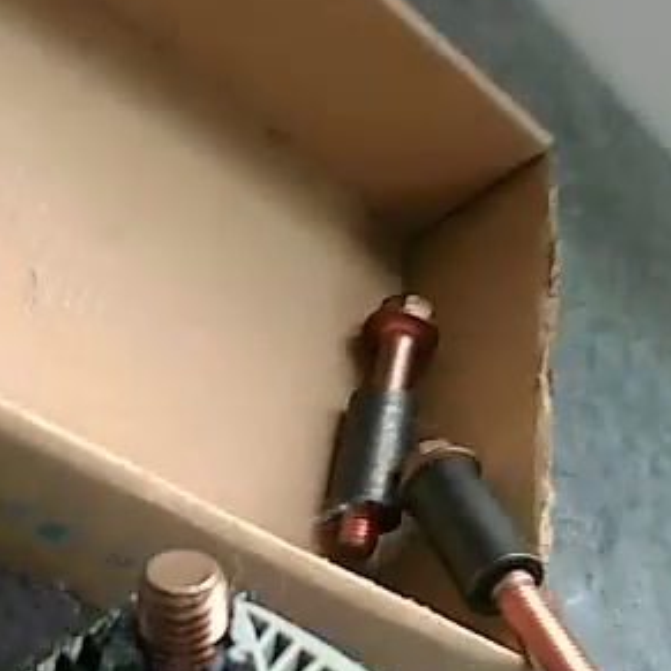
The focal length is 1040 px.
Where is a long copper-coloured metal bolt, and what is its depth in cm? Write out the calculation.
Location: (397, 335)
Opposite edges: (347, 420), (410, 434)
Apparent size = sqrt((410 - 347)^2 + (434 - 420)^2) = 65 px
True size: about 1.6 cm
Depth = focal length * true size / apparent size = 1040 * 1.6 / 65 = 25.6 cm
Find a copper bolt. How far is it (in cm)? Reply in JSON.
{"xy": [531, 619], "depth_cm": 20.6}
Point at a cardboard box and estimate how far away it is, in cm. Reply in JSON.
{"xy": [174, 151], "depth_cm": 25.5}
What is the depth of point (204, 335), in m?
0.244
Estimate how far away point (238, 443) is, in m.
0.240
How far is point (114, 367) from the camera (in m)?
0.225
